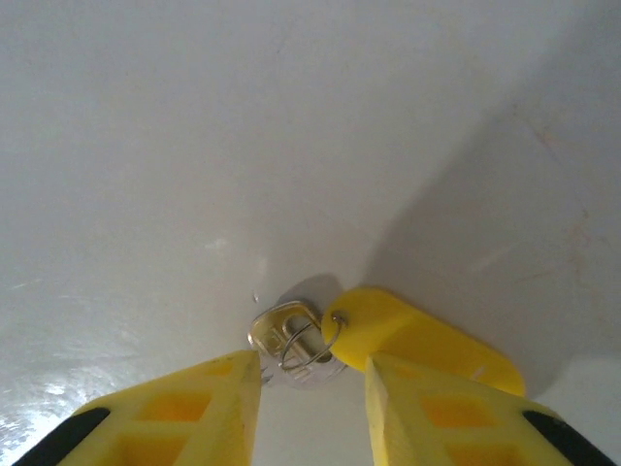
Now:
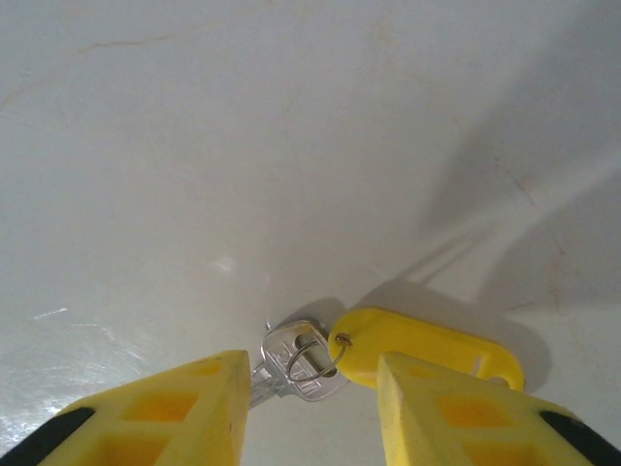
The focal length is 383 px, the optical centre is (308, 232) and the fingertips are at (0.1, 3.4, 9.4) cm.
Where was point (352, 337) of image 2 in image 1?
[348, 316]
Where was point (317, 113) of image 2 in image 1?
[311, 55]
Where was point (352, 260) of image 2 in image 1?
[350, 231]
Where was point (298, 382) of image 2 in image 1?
[290, 370]
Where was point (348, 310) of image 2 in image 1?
[345, 289]
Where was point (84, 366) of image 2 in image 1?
[62, 341]
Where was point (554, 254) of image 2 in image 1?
[577, 217]
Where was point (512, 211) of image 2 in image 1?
[530, 166]
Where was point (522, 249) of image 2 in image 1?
[540, 210]
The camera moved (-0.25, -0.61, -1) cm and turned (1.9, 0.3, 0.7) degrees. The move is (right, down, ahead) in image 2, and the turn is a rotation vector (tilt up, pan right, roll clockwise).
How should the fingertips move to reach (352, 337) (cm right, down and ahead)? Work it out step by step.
Match in image 1: (348, 316)
Lens distortion: small
Without the rotation = (348, 316) rotated by (-1.9, -0.3, -0.7) degrees = (347, 329)
Shift in y = 329 - 337 = -8 px, too small to triangulate
Depth: about 10.0 cm
Right of the camera = (x - centre x) * depth / focal length = (352 - 308) * 10.0 / 383 = 1.1 cm
Down from the camera = (y - centre y) * depth / focal length = (337 - 232) * 10.0 / 383 = 2.7 cm
From the fingertips = (right, down, depth) - fingertips = (1.1, 2.7, 10.0) - (0.1, 3.4, 9.4) = (1.0, -0.7, 0.6) cm
Between the fingers? maybe
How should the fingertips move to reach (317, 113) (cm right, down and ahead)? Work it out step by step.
Match in image 1: (311, 55)
Lens distortion: small
Without the rotation = (311, 55) rotated by (-1.9, -0.3, -0.7) degrees = (307, 70)
Shift in y = 70 - 113 = -43 px
Pixels from centre = 70 - 232 = -162 px
Depth = (focal length * move down - pixels from centre * move ahead) / shift = (383 * (-0.61) - (-162) * (-1)) / (-43) = (-233.63 - 162) / (-43) = -395.63 / (-43) = 9.2 cm
Right of the camera = (x - centre x) * depth / focal length = (317 - 308) * 9.2 / 383 = 0.2 cm
Down from the camera = (y - centre y) * depth / focal length = (113 - 232) * 9.2 / 383 = -2.9 cm
From the fingertips = (right, down, depth) - fingertips = (0.2, -2.9, 9.2) - (0.1, 3.4, 9.4) = (0.1, -6.3, -0.2) cm
Between the fingers? no
